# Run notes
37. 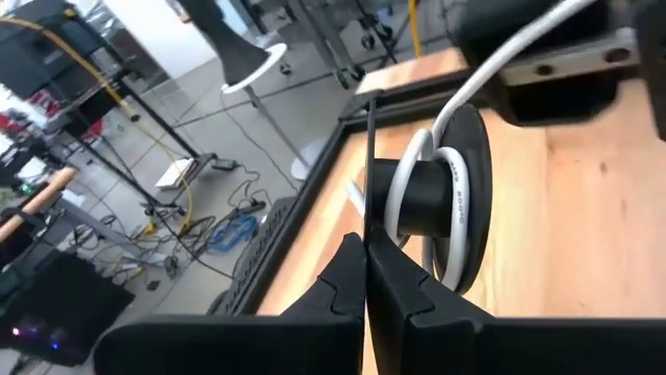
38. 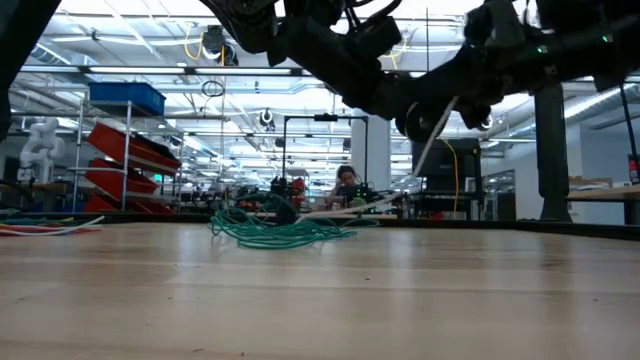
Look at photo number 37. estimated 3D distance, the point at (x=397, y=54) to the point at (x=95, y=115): 2.10 m.
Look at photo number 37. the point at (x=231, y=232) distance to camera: 1.97 m.
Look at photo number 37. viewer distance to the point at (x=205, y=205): 2.40 m.
